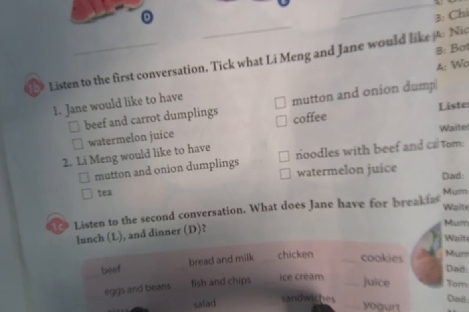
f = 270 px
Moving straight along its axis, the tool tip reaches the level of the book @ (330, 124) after 2.6 cm.
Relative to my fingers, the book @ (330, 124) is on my right.
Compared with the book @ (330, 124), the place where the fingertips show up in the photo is lower.
